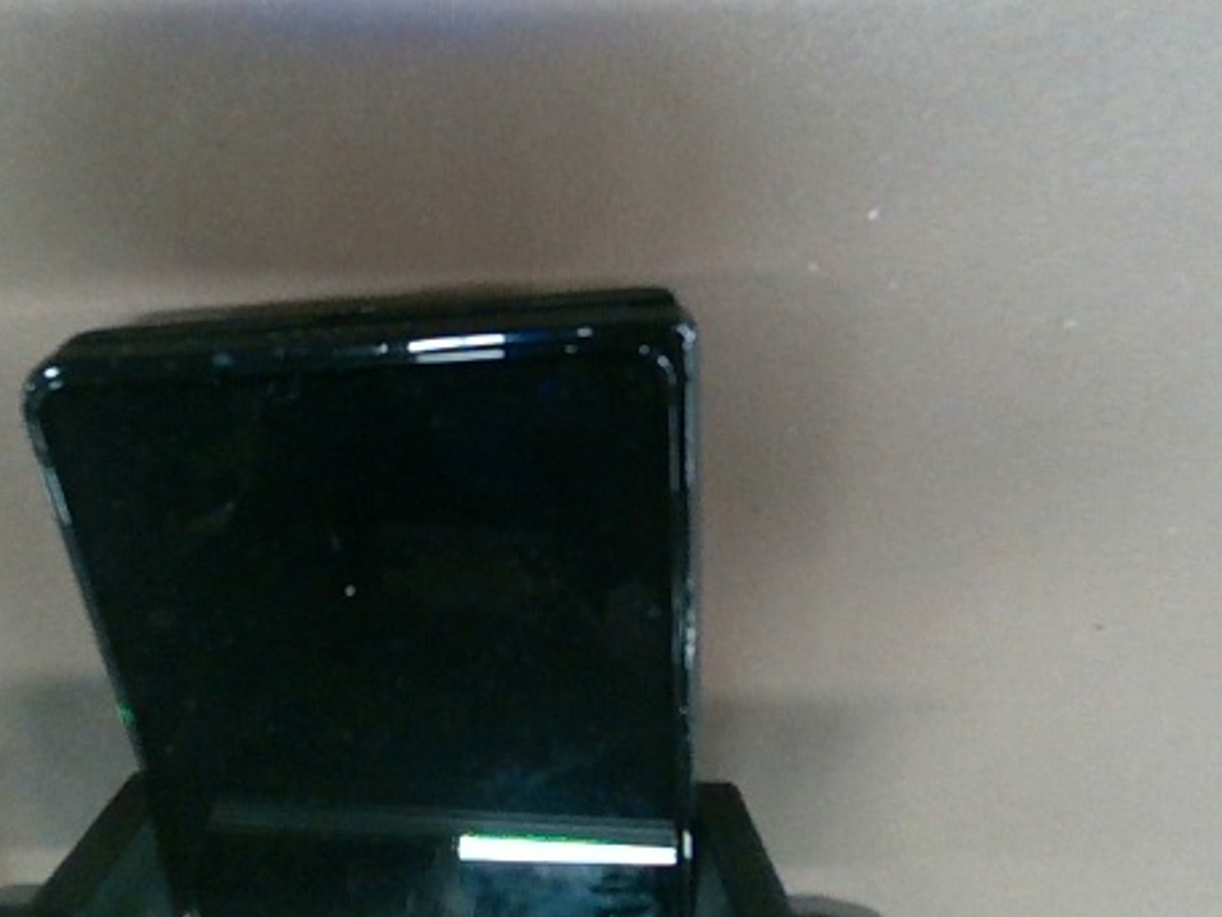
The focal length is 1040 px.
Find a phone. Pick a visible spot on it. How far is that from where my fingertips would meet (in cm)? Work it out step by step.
Where the fingertips would meet: at (444, 819), depth ≈ 16.4 cm
Phone: at (378, 533), depth ≈ 11.7 cm
Forward = object depth - fingertip depth = 11.7 - 16.4 = -4.7 cm
Right of the fingertips ≈ -0.4 cm
Down from the fingertips ≈ -5.0 cm
Distance = sqrt(forward^2 + right^2 + down^2) = sqrt((-4.7)^2 + (-0.4)^2 + (-5.0)^2) = 6.9 cm
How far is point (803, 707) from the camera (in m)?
0.147
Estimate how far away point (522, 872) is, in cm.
13.6
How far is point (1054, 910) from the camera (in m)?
0.161
